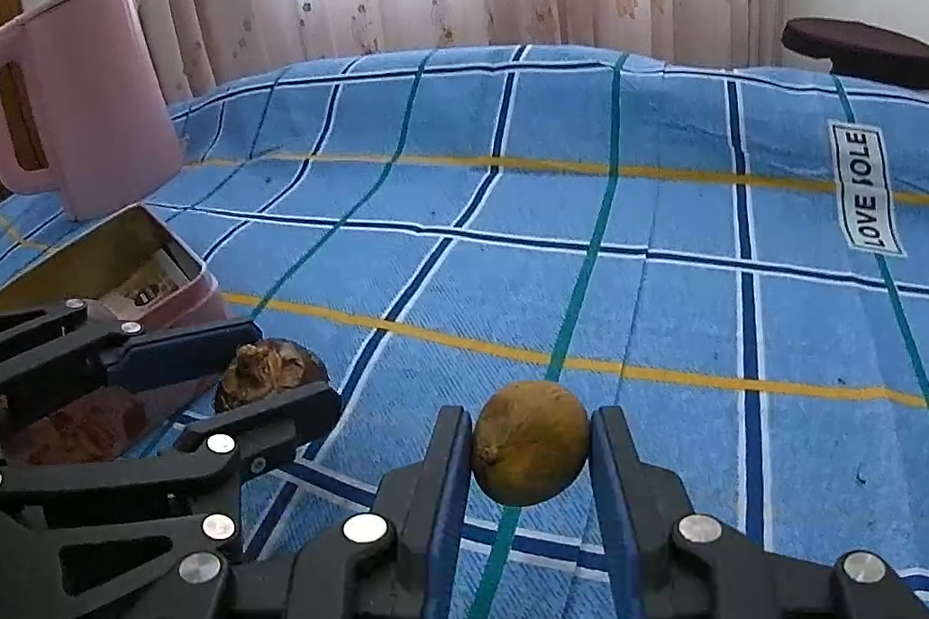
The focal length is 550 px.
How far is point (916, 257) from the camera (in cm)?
24.4
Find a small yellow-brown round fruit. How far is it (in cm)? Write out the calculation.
Pixel: (531, 433)
Edges: (530, 380), (530, 505)
Span in pixels = 505 - 380 = 125 px
Physical span ≈ 2.7 cm
Depth = focal length × physical span / span in pixels = 550 × 2.7 / 125 = 11.9 cm
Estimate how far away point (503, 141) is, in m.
0.356
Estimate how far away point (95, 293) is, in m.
0.276
